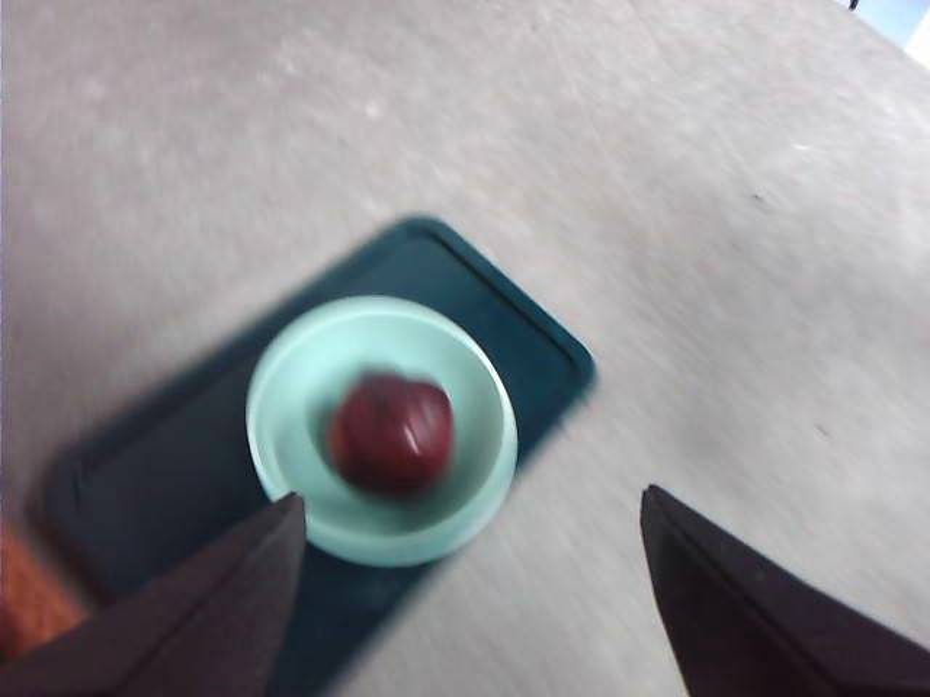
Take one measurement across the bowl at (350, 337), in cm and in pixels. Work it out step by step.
True span ≈ 13.3 cm
Edge pixels: (286, 327), (477, 532)
Span in the image = √((477 - 286)² + (532 - 327)²) = 280 px
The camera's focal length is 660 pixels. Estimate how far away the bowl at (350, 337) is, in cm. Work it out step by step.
Distance from the camera = focal length × true span / span in the image = 660 × 13.3 / 280 = 31.4 cm
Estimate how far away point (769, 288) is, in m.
0.487
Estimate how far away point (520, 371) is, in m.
0.399
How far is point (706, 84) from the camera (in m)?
0.589
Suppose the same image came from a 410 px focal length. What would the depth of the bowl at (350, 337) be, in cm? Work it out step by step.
Distance from the camera = focal length × true span / span in the image = 410 × 13.3 / 280 = 19.5 cm
